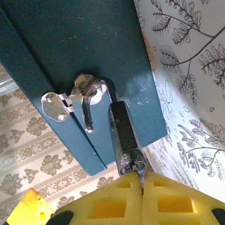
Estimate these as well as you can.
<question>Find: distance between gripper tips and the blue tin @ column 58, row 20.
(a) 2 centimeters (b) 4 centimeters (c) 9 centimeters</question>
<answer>c</answer>
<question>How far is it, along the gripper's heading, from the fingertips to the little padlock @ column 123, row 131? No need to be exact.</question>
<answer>2 centimeters</answer>
